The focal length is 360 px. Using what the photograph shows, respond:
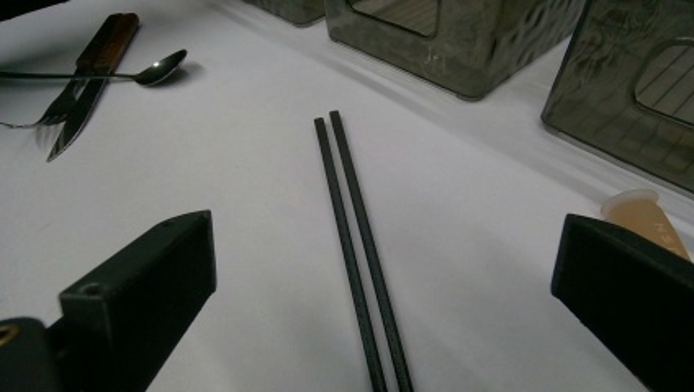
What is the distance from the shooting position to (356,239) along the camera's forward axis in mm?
169

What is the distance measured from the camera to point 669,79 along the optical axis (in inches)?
5.69

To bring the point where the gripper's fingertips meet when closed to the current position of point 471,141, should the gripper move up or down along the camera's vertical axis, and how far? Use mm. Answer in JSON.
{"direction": "up", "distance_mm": 38}

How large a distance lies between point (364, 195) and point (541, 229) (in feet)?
0.28

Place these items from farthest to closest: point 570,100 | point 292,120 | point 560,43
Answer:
1. point 560,43
2. point 292,120
3. point 570,100

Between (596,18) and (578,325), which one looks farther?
(596,18)

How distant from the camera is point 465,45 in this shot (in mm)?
205

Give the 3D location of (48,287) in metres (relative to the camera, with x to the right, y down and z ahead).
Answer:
(-0.144, 0.045, 0.170)

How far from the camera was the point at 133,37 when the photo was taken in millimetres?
350

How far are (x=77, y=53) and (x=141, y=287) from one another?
38.5 centimetres

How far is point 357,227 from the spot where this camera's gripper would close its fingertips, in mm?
62

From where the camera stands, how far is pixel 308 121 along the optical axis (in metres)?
0.23

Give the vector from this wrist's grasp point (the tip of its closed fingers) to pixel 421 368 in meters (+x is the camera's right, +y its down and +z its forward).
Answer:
(0.018, 0.056, 0.017)

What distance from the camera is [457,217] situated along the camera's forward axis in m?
0.17

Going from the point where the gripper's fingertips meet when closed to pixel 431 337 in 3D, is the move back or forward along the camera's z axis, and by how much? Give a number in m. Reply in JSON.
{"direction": "forward", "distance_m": 0.023}

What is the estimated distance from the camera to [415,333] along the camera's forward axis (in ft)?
0.45

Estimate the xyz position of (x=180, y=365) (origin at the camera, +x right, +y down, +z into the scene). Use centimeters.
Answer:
(-6.5, 6.7, 13.9)

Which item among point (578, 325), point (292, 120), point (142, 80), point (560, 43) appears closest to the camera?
point (578, 325)

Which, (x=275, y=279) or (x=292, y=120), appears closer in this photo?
(x=275, y=279)

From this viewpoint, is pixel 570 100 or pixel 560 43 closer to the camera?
pixel 570 100

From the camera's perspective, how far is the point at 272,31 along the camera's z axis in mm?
323

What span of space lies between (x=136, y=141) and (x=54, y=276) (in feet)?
0.33

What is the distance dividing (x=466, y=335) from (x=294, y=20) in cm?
29.8

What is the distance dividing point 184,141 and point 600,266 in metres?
0.23

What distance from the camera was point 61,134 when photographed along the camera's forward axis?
248 millimetres

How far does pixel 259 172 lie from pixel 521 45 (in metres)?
0.18

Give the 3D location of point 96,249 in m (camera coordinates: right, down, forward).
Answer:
(-0.130, 0.028, 0.182)
